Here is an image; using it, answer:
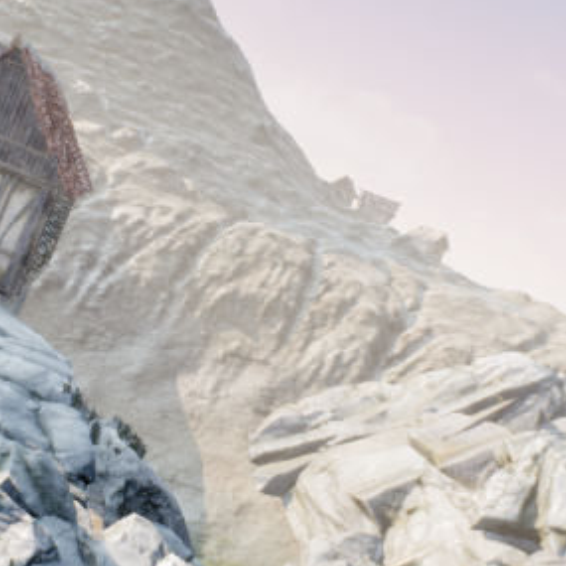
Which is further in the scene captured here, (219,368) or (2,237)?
(219,368)

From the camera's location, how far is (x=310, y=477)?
1336 inches

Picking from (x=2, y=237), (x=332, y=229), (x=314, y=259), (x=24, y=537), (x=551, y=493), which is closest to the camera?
(x=24, y=537)

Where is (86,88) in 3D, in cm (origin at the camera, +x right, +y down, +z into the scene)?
(-2409, -2379, 7305)

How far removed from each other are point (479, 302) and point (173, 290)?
3221 centimetres

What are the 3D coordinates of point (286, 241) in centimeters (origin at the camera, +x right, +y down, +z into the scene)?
(-7, -400, 5966)

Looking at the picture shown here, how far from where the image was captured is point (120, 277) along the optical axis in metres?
43.8

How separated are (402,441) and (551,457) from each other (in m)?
7.09

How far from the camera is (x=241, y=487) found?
32.9 meters

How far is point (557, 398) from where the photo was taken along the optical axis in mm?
35195

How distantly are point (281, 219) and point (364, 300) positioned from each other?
758 inches

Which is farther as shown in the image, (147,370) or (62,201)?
(147,370)

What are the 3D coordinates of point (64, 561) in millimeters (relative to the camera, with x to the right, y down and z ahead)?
(-2194, 2744, 6208)

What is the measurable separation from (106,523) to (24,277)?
938 centimetres

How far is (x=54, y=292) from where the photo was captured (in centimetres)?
3960

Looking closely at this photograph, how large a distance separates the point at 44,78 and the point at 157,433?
73.0 feet

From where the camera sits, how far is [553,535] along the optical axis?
27.4 meters

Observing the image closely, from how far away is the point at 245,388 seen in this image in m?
40.8

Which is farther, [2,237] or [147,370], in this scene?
[147,370]

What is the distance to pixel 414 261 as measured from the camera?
266ft

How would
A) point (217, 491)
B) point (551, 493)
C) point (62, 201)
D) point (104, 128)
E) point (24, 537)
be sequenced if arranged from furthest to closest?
point (104, 128) → point (217, 491) → point (551, 493) → point (62, 201) → point (24, 537)

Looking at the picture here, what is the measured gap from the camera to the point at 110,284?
4262 cm

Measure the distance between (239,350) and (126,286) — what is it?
29.4ft
